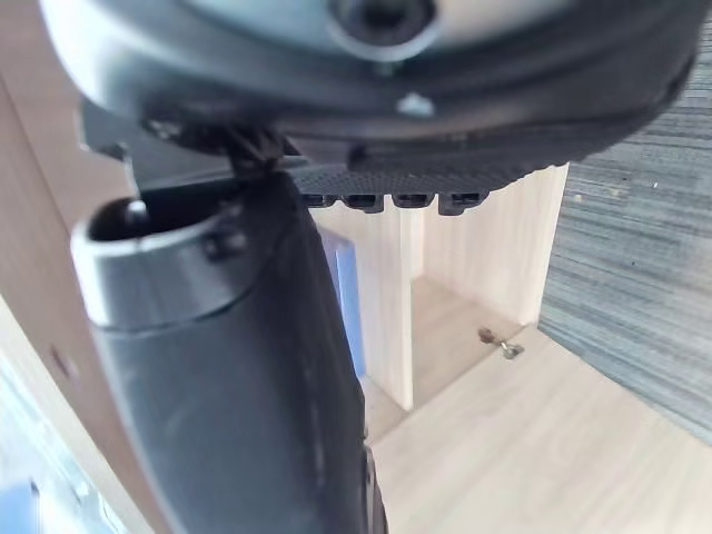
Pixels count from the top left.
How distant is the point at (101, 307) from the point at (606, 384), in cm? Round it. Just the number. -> 88
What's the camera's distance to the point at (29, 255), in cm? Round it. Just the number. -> 22
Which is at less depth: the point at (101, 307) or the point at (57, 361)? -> point at (101, 307)
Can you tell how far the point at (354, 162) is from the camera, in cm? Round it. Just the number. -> 7
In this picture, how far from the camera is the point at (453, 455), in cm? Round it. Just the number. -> 56
